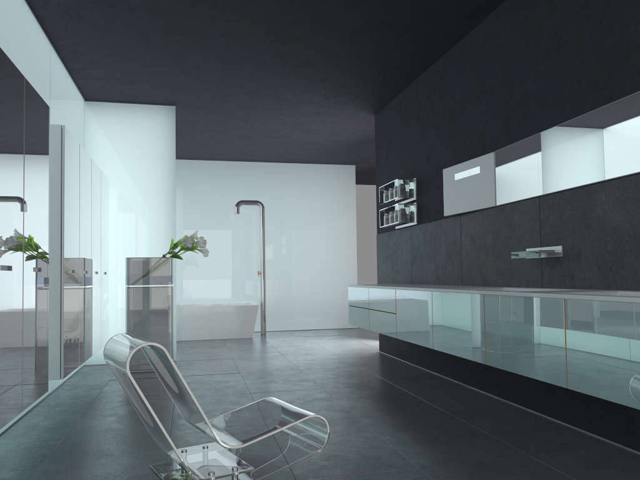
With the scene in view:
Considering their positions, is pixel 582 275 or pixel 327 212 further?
pixel 327 212

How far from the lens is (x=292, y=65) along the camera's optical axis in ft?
22.2

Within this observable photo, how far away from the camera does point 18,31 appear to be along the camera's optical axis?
4888 mm

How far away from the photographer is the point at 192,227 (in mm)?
11974

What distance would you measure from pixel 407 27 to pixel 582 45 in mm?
2047

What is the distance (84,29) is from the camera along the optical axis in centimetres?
570

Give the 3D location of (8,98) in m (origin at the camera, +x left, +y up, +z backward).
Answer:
(1.89, 0.93, -3.36)

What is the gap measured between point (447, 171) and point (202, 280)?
7.18 metres

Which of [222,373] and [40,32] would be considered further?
[222,373]

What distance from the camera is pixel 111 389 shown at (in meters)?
6.10

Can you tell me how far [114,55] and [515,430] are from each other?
5.73 meters

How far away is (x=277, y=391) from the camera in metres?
5.86

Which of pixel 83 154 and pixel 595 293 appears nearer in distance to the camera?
pixel 595 293

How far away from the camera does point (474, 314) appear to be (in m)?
4.36

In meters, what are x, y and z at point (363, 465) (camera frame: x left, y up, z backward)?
(-0.28, -1.37, -3.55)

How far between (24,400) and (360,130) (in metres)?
7.47

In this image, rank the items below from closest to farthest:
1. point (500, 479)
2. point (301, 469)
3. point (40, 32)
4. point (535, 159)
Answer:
point (500, 479), point (301, 469), point (535, 159), point (40, 32)

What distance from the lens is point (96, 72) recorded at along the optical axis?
22.6 ft

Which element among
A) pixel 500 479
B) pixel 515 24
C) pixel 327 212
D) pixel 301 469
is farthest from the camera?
pixel 327 212

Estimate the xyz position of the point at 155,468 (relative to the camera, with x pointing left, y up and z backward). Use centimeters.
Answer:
(104, -137, -350)

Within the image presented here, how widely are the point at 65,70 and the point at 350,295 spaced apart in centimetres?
461

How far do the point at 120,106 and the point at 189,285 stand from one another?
15.7 ft

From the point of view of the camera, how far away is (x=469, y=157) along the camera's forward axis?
5939 mm
